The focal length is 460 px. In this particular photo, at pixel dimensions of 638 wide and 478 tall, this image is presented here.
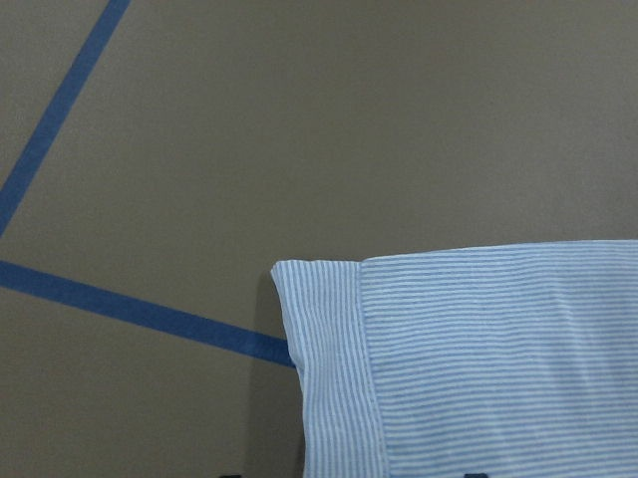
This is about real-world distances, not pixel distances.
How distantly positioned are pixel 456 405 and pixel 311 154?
0.129m

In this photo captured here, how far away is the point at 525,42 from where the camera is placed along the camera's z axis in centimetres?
26.9

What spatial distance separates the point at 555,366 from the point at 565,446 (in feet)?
0.103

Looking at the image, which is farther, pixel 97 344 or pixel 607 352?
pixel 607 352

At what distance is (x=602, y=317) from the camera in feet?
0.690

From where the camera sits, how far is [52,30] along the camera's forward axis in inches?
9.10

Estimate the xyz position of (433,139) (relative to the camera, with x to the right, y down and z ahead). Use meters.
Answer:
(0.058, -0.052, 0.237)

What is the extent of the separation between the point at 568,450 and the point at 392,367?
0.256 feet

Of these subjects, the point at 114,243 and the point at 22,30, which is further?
the point at 22,30

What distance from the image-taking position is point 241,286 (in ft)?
0.649

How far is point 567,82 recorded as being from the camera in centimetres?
26.2

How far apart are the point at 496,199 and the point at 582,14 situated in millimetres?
150

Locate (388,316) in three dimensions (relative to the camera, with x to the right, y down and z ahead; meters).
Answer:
(0.029, 0.032, 0.196)

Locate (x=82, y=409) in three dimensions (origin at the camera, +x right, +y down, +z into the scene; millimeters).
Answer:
(-89, 63, 174)

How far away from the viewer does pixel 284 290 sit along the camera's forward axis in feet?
0.621

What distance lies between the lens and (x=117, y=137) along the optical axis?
21.5 centimetres

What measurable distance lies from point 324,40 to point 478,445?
20.9 centimetres

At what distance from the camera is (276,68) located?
0.787 ft

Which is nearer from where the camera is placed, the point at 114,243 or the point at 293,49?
the point at 114,243

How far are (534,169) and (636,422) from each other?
0.124m

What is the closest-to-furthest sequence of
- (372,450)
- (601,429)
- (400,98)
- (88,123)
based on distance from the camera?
(372,450) → (601,429) → (88,123) → (400,98)

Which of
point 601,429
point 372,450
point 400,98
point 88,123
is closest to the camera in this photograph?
point 372,450

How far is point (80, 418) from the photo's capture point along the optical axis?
0.173 meters
